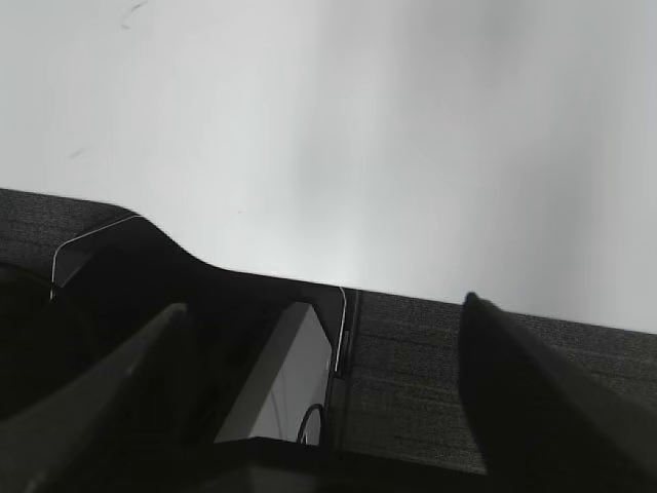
### How far back from the lens is the spot at (x=137, y=138)? Reply in plain English.
About 9.6 inches from the camera.

### distance from camera to the spot at (x=265, y=19)? Reply in plain English.
Around 9.1 inches.

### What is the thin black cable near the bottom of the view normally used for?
Carrying power or data

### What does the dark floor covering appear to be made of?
It appears to be made of a woven or carpet-like textile.

### From the spot at (x=78, y=19), how far is the spot at (x=359, y=310)? Reply in plain English.
Looks like 29.3 inches.

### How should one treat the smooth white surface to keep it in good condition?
Avoid scratching or scuffing it

### Please give distance of the dark textured floor at (x=411, y=379) from the spot at (x=137, y=138). Reply in plain English.
About 31.3 inches apart.

